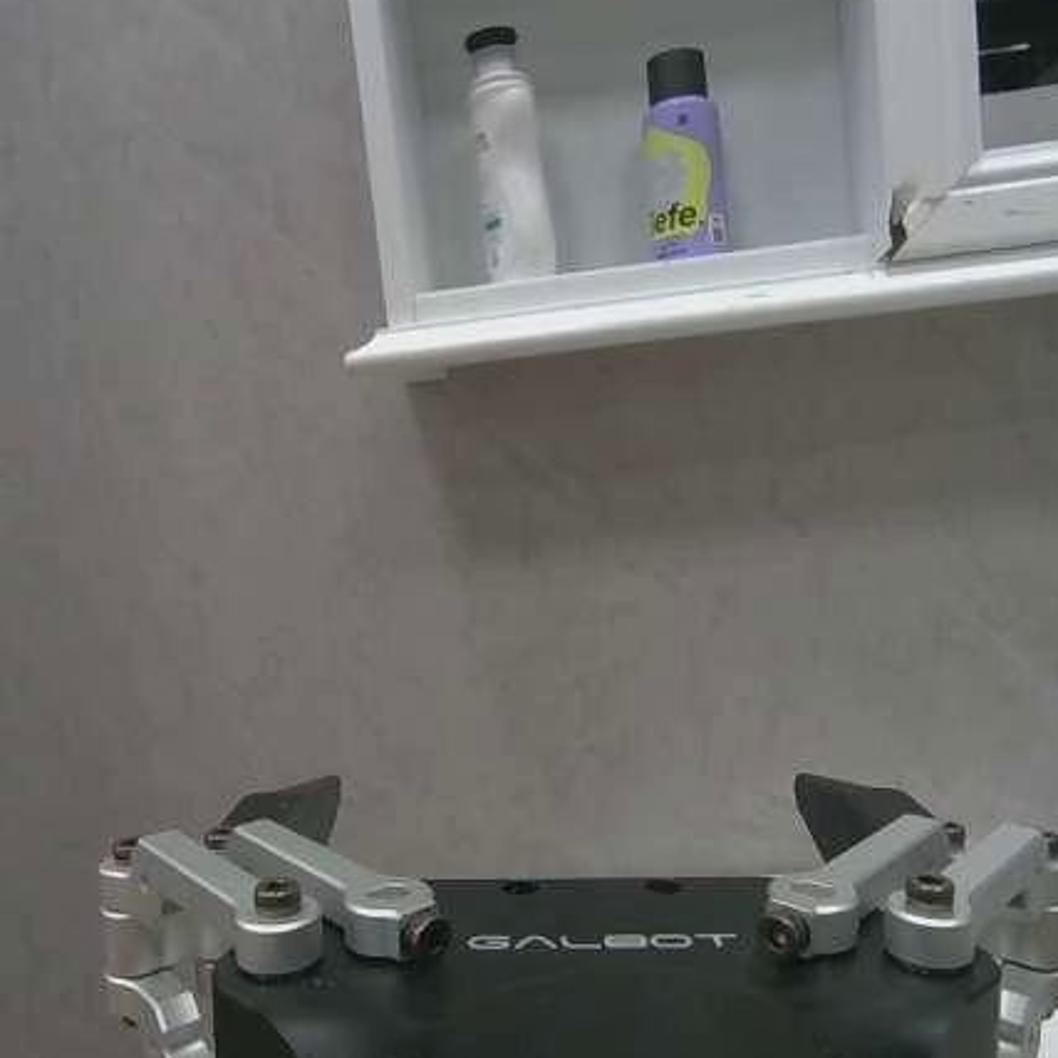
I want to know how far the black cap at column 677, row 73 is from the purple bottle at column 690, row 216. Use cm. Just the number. 8.1
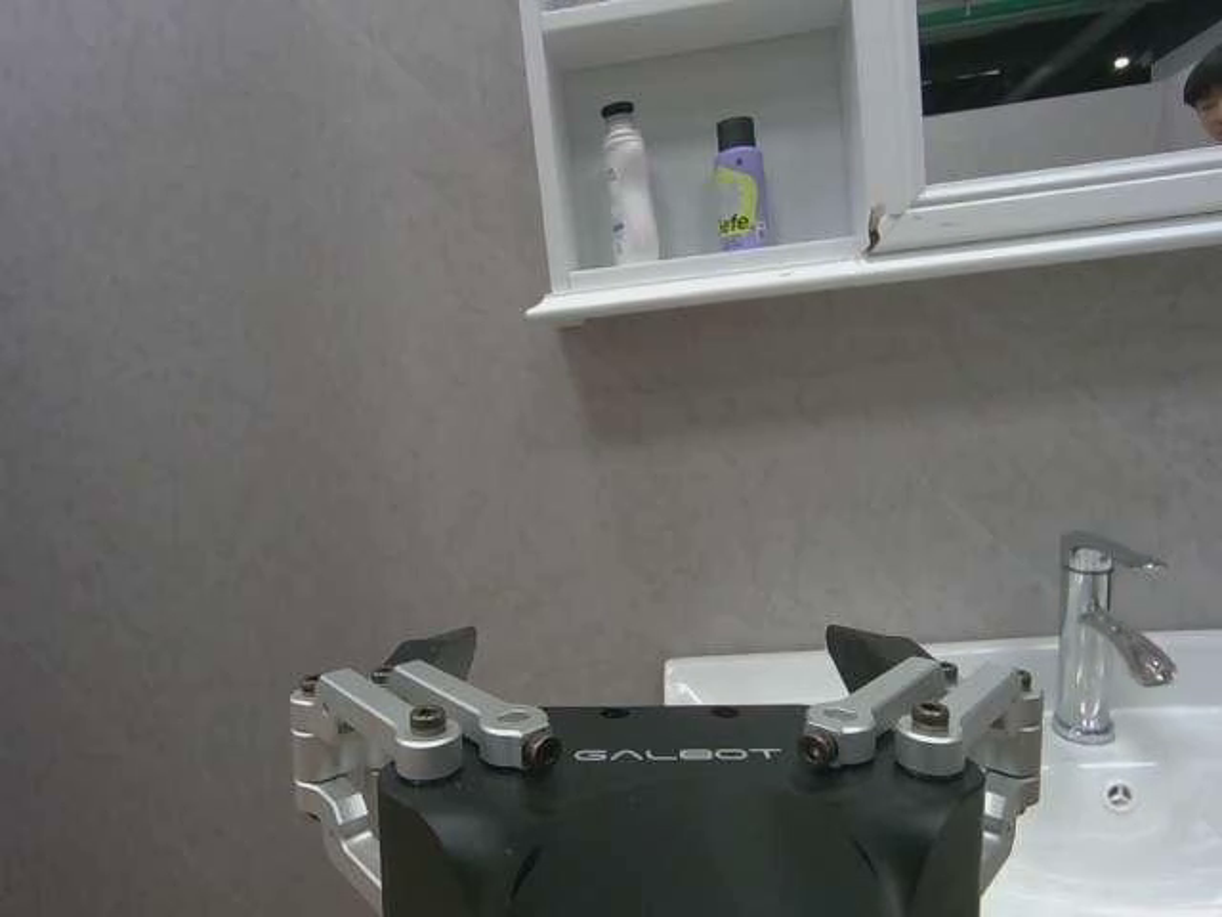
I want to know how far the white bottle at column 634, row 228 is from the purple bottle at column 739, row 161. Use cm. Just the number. 10.9
